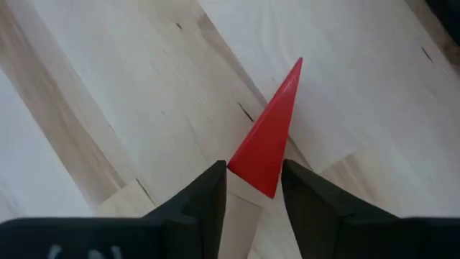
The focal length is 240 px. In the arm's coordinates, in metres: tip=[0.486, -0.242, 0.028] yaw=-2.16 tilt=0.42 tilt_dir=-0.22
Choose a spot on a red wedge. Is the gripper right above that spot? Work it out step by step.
Red wedge: at (267, 135)
Where the gripper would land: (256, 170)
Error right in the picture: about 0.006 m
Error up in the picture: about 0.016 m
Picture right, in the arm's axes = (cos(yaw), sin(yaw)) = (cos(-2.16), sin(-2.16)) = (-0.556, -0.831)
Picture up, in the arm's axes = (-sin(yaw), cos(yaw)) = (0.831, -0.556)
Move = error right * picture right + error up * picture up = 0.006 * (-0.556, -0.831) + 0.016 * (0.831, -0.556) = (0.010, -0.014) m
Goal = tip + move = (0.486, -0.242) + (0.010, -0.014) = (0.496, -0.256) m
Length of the move = sqrt(0.010^2 + (-0.014)^2) = 0.017 m
Lined up (within 0.02 m)? 0.017 < 0.02, so yes
